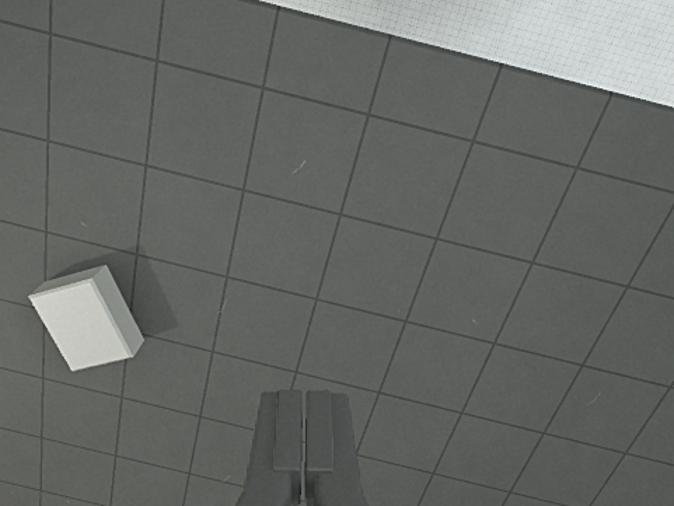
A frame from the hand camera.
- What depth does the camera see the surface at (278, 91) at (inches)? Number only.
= 9.0
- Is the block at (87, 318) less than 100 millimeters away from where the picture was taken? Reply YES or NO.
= NO
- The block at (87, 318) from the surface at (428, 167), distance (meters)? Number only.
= 0.180
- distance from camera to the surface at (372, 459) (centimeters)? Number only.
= 30.8
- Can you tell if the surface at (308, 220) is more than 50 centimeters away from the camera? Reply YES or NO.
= NO
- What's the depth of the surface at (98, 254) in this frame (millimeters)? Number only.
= 261
